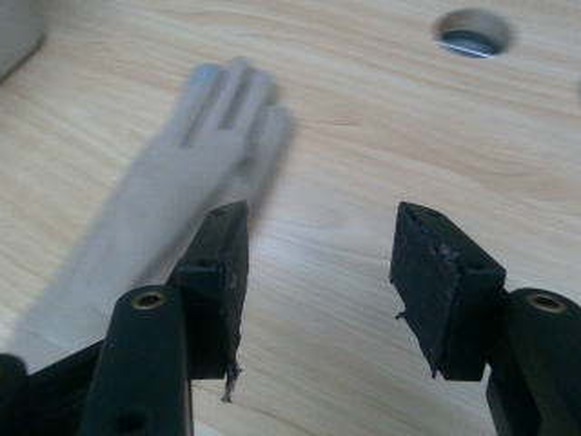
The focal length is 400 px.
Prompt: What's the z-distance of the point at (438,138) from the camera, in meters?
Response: 0.224 m

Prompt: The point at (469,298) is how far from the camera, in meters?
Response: 0.074 m

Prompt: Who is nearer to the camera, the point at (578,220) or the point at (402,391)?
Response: the point at (402,391)

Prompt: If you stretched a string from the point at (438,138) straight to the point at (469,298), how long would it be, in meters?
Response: 0.169 m

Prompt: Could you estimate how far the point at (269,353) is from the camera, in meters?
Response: 0.176 m

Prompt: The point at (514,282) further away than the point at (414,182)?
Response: no

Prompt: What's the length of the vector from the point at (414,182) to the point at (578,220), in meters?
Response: 0.079 m

